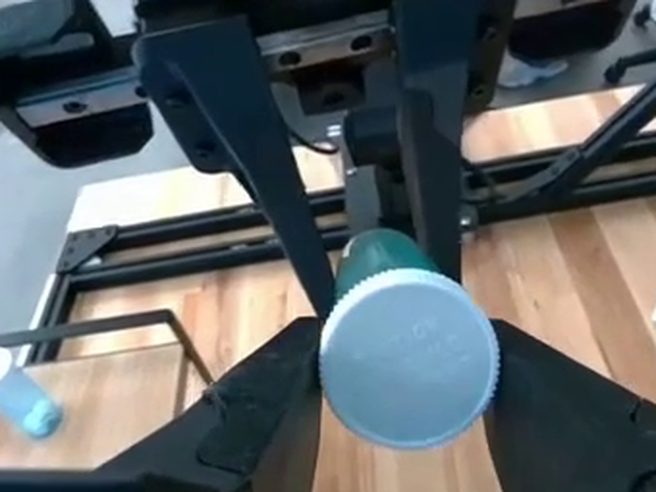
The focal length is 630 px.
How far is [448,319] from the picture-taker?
90 mm

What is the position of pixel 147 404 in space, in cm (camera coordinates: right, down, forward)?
(-10.9, 9.6, 38.2)

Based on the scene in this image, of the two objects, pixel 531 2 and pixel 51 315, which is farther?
pixel 51 315

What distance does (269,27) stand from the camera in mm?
167

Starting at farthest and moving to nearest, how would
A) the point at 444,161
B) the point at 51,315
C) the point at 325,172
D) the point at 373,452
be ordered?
the point at 325,172
the point at 51,315
the point at 373,452
the point at 444,161

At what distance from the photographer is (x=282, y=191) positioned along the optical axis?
0.477ft

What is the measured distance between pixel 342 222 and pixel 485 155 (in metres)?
0.18

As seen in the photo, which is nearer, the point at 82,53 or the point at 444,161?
the point at 444,161

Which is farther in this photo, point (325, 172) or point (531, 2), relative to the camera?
point (325, 172)

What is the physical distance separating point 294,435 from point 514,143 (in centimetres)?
67.2

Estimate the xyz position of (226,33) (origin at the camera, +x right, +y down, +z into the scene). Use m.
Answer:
(-0.024, -0.050, 0.147)

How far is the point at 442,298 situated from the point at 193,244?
61.0cm

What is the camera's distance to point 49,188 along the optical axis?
2327mm

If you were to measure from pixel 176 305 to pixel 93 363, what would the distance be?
22.4 centimetres

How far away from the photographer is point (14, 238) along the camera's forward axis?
2.16 metres

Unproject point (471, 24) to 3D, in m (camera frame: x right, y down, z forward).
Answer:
(0.035, -0.054, 0.150)

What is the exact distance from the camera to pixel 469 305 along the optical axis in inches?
3.53

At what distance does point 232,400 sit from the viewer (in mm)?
74

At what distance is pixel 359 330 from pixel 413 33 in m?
0.09

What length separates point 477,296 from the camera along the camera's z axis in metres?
0.56

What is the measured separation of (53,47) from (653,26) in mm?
2304

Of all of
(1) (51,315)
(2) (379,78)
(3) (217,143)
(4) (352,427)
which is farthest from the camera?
(1) (51,315)

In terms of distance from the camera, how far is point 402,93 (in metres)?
0.15
